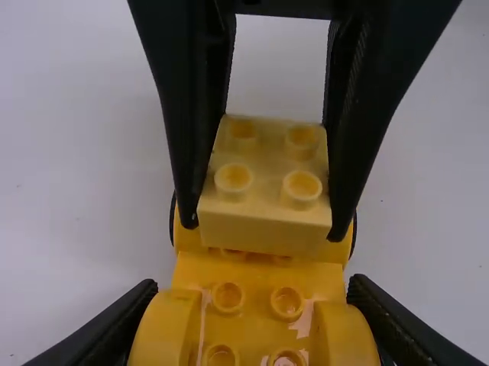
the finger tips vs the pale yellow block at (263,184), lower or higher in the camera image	lower
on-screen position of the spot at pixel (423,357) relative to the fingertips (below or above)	below
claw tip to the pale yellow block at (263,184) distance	4.0 cm
